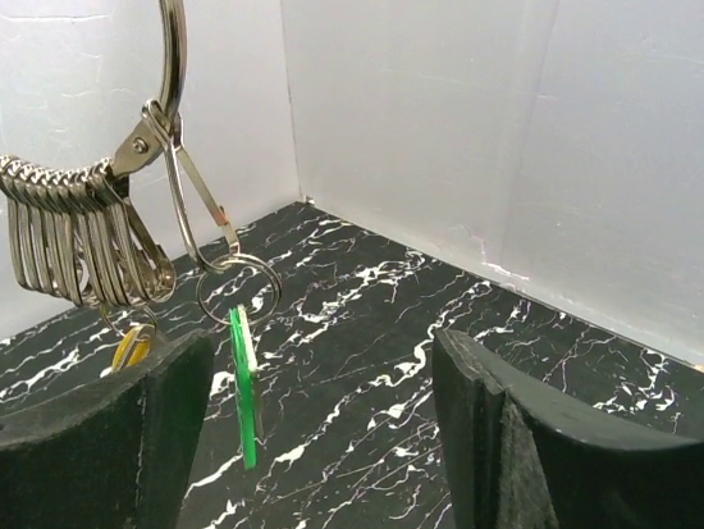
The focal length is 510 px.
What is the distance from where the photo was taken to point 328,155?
0.832 m

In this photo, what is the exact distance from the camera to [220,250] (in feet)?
2.489

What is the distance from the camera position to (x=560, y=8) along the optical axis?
0.524 m

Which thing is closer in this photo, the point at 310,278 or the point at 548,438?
the point at 548,438

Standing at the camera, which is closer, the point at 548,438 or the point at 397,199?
the point at 548,438

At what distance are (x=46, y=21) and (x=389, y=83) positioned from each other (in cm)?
41.4

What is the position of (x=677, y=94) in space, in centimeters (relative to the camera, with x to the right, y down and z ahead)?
(31.0, -16.2, 48.2)

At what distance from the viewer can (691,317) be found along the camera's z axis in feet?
1.773

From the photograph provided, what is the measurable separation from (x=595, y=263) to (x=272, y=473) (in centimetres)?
43.2

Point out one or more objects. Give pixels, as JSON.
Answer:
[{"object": "green-headed key", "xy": [243, 386]}, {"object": "ring", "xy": [170, 59]}, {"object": "yellow-headed key", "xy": [131, 347]}]

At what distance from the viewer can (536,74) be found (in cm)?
56.4

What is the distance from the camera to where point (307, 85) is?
79.8cm

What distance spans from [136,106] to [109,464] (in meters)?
0.674

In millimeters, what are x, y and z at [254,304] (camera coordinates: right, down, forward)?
(-125, 51, 642)

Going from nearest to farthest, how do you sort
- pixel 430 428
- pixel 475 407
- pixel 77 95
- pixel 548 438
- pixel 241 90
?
1. pixel 548 438
2. pixel 475 407
3. pixel 430 428
4. pixel 77 95
5. pixel 241 90

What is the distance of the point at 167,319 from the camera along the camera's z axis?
62.2 centimetres

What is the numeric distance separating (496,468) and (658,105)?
527mm

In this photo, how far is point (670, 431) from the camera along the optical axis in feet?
1.514
